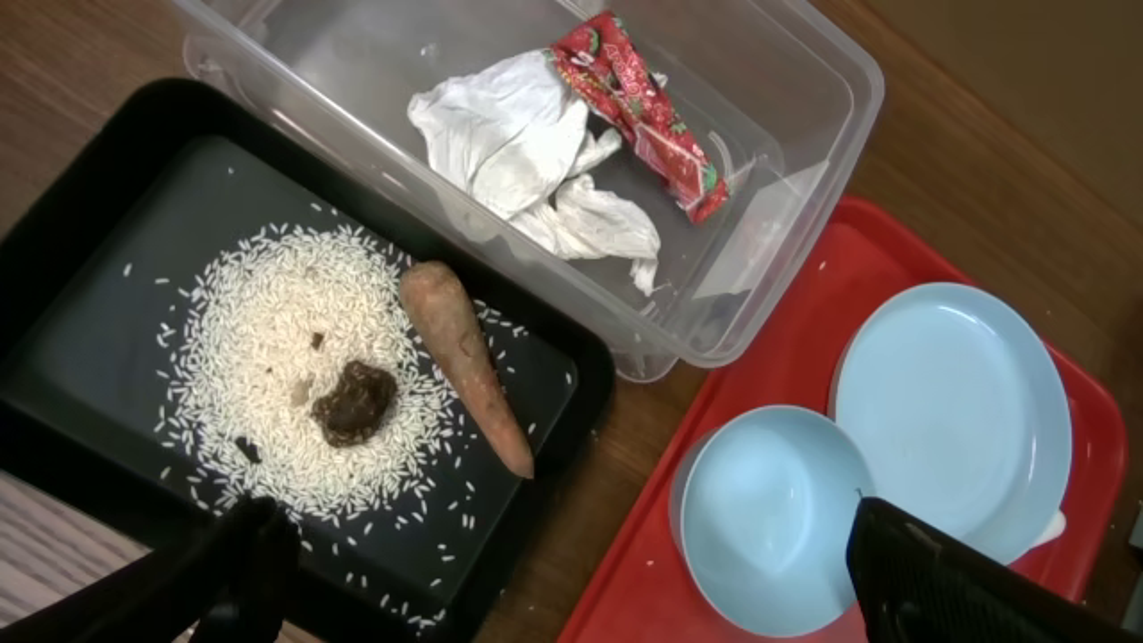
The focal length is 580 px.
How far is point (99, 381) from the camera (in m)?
0.28
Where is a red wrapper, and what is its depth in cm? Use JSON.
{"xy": [643, 108], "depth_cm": 33.8}
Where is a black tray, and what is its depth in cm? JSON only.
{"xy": [108, 197], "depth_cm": 28.0}
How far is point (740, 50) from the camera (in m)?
0.32
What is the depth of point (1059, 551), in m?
0.40
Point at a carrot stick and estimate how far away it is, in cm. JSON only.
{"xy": [465, 358], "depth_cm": 29.7}
